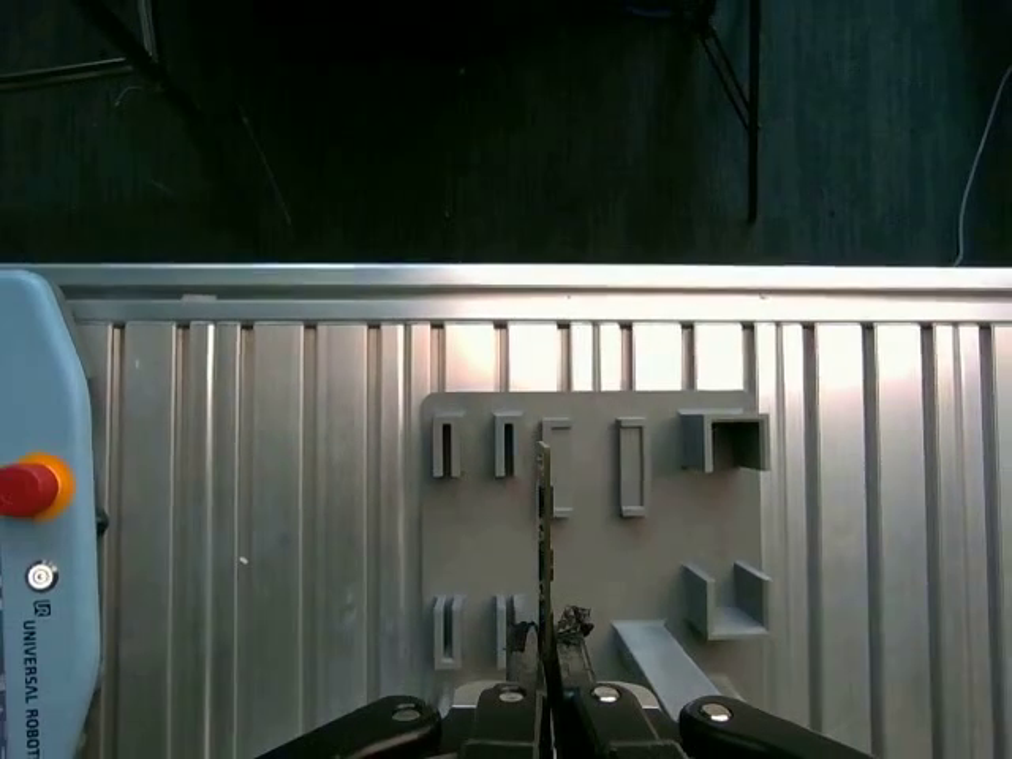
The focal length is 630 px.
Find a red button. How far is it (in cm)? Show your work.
Position in the image: (29, 486)
Opposite edges: (30, 464), (30, 517)
Size in pixels = 517 - 464 = 53 px
Real size ~ 2.9 cm
Depth = focal length * real size / size in pixels = 630 * 2.9 / 53 = 34.5 cm
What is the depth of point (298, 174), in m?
1.238
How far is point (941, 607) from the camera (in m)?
0.398
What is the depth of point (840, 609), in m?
0.395
